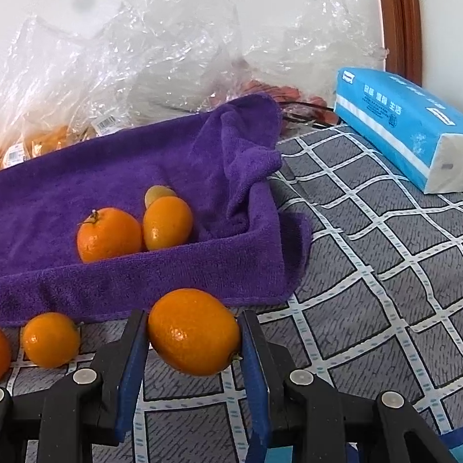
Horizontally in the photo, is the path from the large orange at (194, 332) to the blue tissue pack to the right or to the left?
Right
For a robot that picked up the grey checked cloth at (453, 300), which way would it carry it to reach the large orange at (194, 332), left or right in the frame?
Left
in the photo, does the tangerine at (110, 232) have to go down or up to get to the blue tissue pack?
Up
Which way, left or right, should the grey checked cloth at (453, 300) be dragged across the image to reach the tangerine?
Left
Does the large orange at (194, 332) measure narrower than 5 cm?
Yes
